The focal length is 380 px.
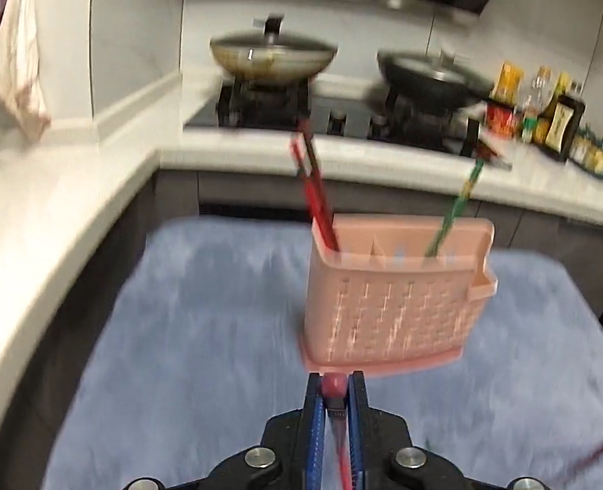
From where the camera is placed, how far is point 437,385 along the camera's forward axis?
1.211 ft

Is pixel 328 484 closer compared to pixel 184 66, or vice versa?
pixel 328 484

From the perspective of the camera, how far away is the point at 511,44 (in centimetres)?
104.6

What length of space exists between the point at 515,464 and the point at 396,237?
0.261 metres

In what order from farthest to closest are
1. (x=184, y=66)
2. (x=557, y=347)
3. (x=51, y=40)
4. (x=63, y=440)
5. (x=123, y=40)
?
(x=184, y=66)
(x=123, y=40)
(x=51, y=40)
(x=557, y=347)
(x=63, y=440)

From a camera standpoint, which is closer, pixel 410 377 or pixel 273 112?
pixel 410 377

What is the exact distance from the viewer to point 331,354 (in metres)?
0.357

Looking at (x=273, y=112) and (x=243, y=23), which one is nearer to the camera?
(x=273, y=112)

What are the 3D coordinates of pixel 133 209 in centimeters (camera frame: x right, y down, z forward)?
(-29.9, -6.8, 63.4)

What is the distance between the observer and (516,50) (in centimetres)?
105.5

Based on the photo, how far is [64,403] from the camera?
39.9cm

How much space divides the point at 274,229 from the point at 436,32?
948 mm

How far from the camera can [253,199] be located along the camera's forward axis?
2.523 feet

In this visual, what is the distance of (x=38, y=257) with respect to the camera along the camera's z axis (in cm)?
39.1

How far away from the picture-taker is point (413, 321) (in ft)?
1.116

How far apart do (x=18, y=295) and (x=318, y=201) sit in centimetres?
33.9

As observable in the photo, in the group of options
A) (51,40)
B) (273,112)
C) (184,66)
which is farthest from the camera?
(184,66)

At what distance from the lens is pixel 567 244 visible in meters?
0.813

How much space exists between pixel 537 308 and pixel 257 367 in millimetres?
411

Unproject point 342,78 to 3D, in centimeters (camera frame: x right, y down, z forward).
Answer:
(12.5, -54.7, 116.5)

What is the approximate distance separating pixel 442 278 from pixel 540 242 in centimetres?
68.7

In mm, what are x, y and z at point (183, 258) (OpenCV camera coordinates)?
(-161, 17, 504)

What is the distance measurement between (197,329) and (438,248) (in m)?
0.271
